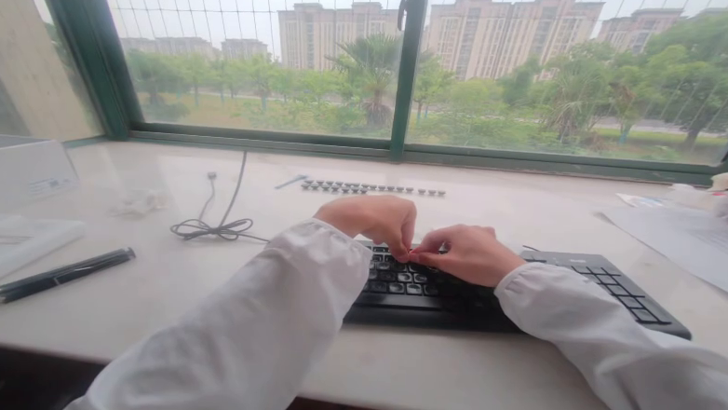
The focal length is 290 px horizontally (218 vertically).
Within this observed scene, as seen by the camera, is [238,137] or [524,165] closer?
[524,165]

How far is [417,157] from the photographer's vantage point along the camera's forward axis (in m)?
0.862

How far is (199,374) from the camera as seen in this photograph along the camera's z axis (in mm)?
192

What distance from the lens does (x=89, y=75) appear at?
86.3 cm

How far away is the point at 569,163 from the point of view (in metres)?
0.813

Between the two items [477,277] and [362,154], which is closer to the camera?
[477,277]

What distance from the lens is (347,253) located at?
0.795 ft

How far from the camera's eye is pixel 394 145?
0.820m

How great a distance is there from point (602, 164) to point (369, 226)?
2.955ft

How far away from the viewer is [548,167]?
83.6cm

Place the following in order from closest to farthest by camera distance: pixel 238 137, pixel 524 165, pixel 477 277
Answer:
pixel 477 277 < pixel 524 165 < pixel 238 137

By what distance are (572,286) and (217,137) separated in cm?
103.6

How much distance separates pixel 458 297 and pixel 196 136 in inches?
40.09

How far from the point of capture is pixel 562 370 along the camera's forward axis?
0.825 ft

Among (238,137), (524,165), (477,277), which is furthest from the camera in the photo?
(238,137)

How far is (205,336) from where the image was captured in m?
0.205

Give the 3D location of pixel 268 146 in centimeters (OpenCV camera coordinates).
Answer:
(-30.6, -25.1, 92.7)

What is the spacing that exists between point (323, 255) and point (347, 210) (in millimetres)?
63

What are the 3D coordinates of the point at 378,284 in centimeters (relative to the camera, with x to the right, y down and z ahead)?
(1.6, 11.4, 32.7)

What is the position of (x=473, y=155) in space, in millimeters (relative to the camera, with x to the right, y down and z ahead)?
(333, -197, 845)

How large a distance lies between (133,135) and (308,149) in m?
0.617

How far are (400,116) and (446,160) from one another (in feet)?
0.748
